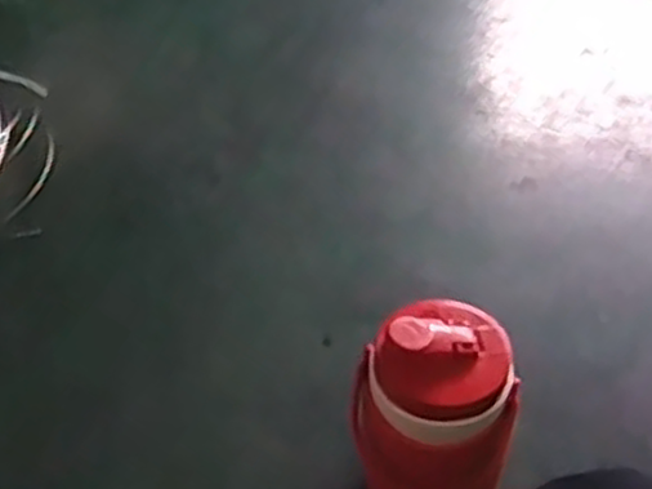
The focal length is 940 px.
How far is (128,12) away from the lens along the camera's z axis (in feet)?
4.855

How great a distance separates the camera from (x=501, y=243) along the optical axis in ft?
3.752

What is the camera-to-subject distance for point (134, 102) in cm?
125.0

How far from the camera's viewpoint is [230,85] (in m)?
1.277

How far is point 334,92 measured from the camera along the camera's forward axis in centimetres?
129.2

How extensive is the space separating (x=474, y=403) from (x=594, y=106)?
709 mm

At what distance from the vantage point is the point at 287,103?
127.3 centimetres

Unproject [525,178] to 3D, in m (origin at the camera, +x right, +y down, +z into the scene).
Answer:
(0.255, -0.084, 1.200)

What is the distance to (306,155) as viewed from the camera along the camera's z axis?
1.240 m

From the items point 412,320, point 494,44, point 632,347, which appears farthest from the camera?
point 494,44

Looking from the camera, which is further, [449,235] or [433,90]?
[433,90]

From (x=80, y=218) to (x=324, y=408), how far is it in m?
0.409

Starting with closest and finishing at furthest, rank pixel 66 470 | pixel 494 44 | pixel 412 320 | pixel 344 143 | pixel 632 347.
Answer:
pixel 412 320
pixel 66 470
pixel 632 347
pixel 344 143
pixel 494 44

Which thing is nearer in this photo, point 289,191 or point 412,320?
point 412,320

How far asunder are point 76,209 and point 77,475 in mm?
367

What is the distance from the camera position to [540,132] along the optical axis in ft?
4.139

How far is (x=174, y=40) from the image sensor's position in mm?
1385

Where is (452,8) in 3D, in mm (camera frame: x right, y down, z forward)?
(198, -367, 1470)

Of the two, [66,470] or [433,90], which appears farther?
[433,90]

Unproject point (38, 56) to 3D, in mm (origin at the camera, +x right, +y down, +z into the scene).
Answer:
(-417, -272, 1388)

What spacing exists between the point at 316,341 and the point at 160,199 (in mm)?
304

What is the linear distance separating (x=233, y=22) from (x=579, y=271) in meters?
0.650

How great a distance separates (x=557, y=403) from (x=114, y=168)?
0.615 metres
